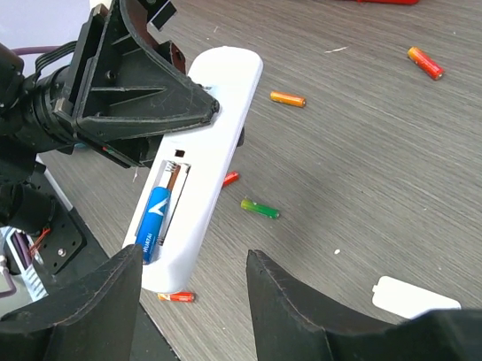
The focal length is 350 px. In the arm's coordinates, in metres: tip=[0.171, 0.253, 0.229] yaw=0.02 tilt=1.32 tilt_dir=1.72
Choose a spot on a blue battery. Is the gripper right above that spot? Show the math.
Blue battery: at (156, 208)
Going straight down, the gripper lands at: (299, 313)
Gap right in the image ≈ -0.027 m
Gap up in the image ≈ 0.031 m
Image right, in the arm's axes = (cos(yaw), sin(yaw)) = (cos(0.02), sin(0.02)) = (1.000, 0.020)
Image up, in the arm's axes = (-sin(yaw), cos(yaw)) = (-0.020, 1.000)
Move = gap right × image right + gap up × image up = -0.027 × (1.000, 0.020) + 0.031 × (-0.020, 1.000) = (-0.028, 0.030) m
New position = tip + move = (0.171, 0.253) + (-0.028, 0.030) = (0.143, 0.283) m
Length of the move = √((-0.028)² + 0.030²) = 0.041 m
Lined up (within 0.02 m)? 0.041 ≥ 0.02, so no
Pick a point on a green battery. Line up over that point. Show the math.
Green battery: at (248, 205)
Going straight down, the gripper lands at: (299, 313)
Gap right in the image ≈ -0.041 m
Gap up in the image ≈ 0.114 m
Image right, in the arm's axes = (cos(yaw), sin(yaw)) = (cos(0.02), sin(0.02)) = (1.000, 0.020)
Image up, in the arm's axes = (-sin(yaw), cos(yaw)) = (-0.020, 1.000)
Move = gap right × image right + gap up × image up = -0.041 × (1.000, 0.020) + 0.114 × (-0.020, 1.000) = (-0.043, 0.113) m
New position = tip + move = (0.171, 0.253) + (-0.043, 0.113) = (0.128, 0.366) m
Length of the move = √((-0.043)² + 0.113²) = 0.121 m
Lined up before the move (within 0.02 m)? 0.121 ≥ 0.02, so no
